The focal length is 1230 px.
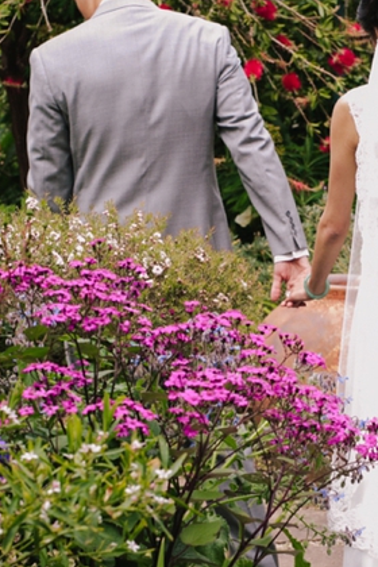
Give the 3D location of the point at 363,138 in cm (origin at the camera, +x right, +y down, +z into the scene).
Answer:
(45, -37, 314)

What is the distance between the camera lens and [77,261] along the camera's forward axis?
2325 millimetres

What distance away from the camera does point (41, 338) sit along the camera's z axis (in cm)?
238

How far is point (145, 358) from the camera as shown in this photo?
7.55 ft

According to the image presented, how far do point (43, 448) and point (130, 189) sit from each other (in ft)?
5.26

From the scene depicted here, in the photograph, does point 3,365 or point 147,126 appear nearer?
point 3,365

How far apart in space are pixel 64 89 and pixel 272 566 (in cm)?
148

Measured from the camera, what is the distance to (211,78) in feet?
11.7

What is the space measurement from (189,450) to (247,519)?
27 cm

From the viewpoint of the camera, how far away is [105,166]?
357 centimetres

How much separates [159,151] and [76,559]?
66.5 inches

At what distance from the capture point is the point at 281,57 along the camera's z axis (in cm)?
648

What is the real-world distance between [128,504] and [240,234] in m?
5.57

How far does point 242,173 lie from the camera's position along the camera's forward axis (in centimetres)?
360

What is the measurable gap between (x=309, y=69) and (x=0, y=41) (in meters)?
1.57

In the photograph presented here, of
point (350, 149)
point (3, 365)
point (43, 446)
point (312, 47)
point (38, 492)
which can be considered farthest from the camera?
point (312, 47)

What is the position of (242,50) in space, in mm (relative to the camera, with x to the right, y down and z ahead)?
(270, -1177, 6210)

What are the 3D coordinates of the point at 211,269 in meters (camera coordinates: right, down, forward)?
(0.05, -0.03, 2.70)

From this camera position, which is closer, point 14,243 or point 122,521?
point 122,521

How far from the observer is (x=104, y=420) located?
1.98 metres

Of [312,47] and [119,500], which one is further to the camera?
[312,47]

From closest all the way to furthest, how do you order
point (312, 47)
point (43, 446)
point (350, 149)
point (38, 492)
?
point (38, 492) < point (43, 446) < point (350, 149) < point (312, 47)

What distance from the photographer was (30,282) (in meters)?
2.27
